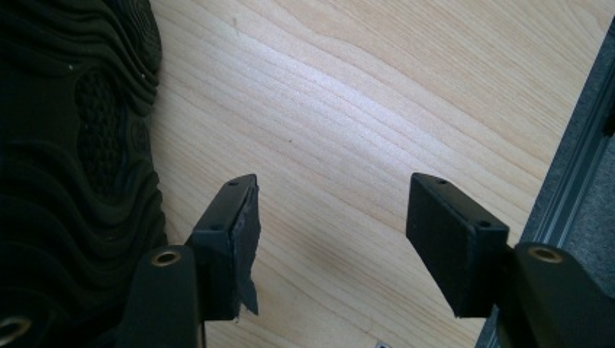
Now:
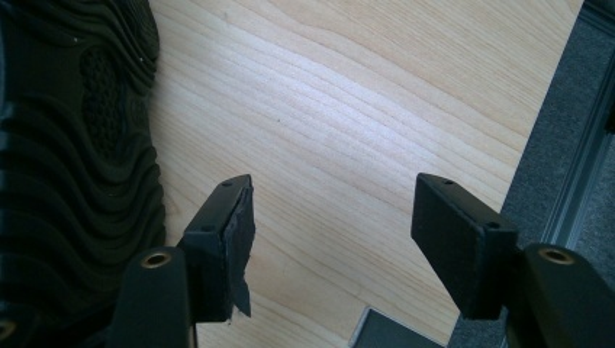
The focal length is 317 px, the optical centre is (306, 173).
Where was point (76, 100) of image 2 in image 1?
[71, 137]
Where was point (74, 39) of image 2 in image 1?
[69, 67]
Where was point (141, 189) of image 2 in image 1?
[142, 223]
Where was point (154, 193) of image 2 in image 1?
[156, 224]
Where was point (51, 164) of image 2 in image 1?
[42, 220]
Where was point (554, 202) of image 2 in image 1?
[549, 203]
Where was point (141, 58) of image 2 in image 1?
[143, 74]
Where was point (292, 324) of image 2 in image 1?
out of view
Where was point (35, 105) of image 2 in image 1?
[23, 152]
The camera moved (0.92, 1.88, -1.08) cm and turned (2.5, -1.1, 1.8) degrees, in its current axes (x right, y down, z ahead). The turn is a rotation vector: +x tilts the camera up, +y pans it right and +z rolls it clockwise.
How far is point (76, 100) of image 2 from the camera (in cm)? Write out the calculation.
In image 1: (71, 137)
Lens distortion: small
With the camera's turn undone = (71, 137) rotated by (-2.5, 1.1, -1.8) degrees = (80, 159)
Parallax in y = 159 - 100 = 59 px
Pixels from centre = 159 - 173 = -14 px
Depth = (focal length * move down - pixels from centre * move ahead) / parallax = (317 * 1.88 - (-14) * (-1.08)) / 59 = (595.96 - 15.12) / 59 = 580.84 / 59 = 9.8 cm
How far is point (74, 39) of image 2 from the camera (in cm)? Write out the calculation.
In image 1: (69, 67)
Lens distortion: small
With the camera's turn undone = (69, 67) rotated by (-2.5, 1.1, -1.8) degrees = (78, 91)
Parallax in y = 91 - 39 = 52 px
Pixels from centre = 91 - 173 = -82 px
Depth = (focal length * move down - pixels from centre * move ahead) / parallax = (317 * 1.88 - (-82) * (-1.08)) / 52 = (595.96 - 88.56) / 52 = 507.4 / 52 = 9.8 cm
